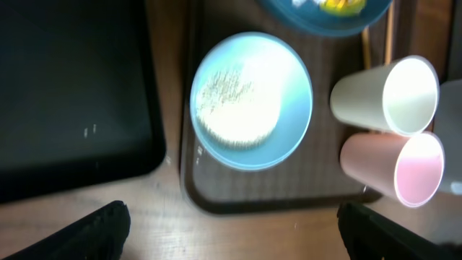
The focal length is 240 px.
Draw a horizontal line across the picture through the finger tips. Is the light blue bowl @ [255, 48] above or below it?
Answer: above
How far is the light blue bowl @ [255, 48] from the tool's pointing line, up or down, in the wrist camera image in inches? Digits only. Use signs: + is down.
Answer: -1.7
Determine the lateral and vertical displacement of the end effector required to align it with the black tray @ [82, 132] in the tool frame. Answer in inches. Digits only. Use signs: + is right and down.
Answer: (-5.3, 0.9)
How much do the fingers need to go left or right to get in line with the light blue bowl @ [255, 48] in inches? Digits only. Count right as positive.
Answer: 0.9
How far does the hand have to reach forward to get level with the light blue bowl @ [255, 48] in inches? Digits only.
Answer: 6.4
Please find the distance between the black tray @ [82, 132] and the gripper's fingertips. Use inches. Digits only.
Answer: 7.1
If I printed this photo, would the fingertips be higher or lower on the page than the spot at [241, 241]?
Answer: higher
